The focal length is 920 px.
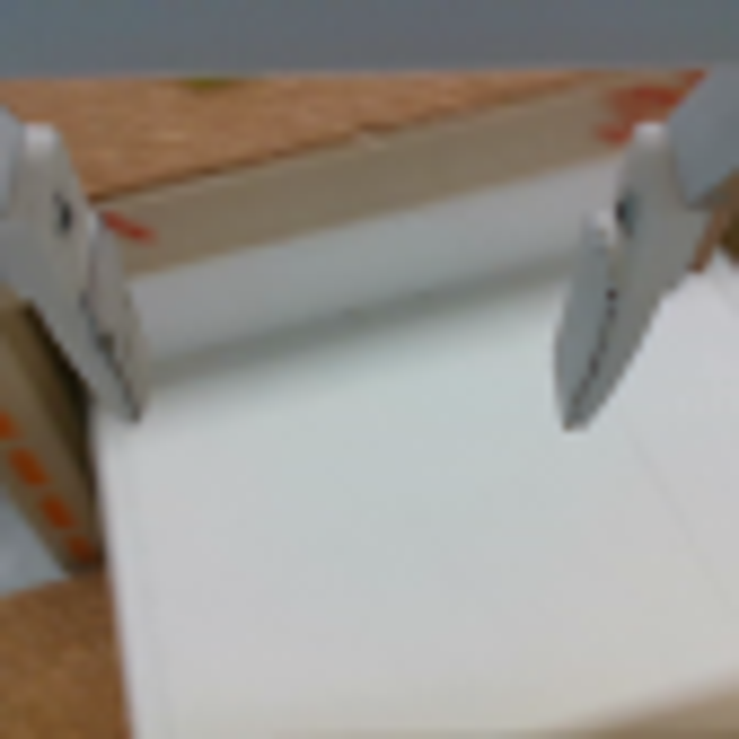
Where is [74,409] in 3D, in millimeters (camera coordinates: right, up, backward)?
(-140, -18, -430)

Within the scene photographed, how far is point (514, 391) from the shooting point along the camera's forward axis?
1.300 ft

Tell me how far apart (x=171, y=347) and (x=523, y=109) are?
0.182 meters

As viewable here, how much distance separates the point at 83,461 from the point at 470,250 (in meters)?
0.207

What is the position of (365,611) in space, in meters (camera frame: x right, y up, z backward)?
(-0.005, -0.090, -0.346)

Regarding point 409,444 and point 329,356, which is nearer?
point 409,444

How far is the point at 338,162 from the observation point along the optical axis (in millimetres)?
337

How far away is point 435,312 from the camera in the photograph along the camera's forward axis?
16.72 inches

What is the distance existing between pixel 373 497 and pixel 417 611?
51 millimetres

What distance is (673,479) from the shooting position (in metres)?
0.366

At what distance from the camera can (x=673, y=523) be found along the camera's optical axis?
1.165 ft

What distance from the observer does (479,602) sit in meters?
0.344

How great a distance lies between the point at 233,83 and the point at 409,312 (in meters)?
0.130

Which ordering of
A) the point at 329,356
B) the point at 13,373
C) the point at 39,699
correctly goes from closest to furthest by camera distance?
the point at 13,373 → the point at 329,356 → the point at 39,699

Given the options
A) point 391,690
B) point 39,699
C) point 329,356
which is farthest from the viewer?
point 39,699

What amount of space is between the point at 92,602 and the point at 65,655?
0.091 feet

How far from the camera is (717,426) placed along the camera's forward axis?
37.8cm

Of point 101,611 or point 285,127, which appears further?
point 101,611

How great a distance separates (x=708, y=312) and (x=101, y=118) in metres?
0.267

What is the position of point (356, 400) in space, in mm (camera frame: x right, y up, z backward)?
(-9, -13, -401)

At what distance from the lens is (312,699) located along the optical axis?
32.9cm

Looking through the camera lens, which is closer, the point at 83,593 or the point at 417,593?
the point at 417,593

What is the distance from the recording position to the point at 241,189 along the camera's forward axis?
1.102 feet
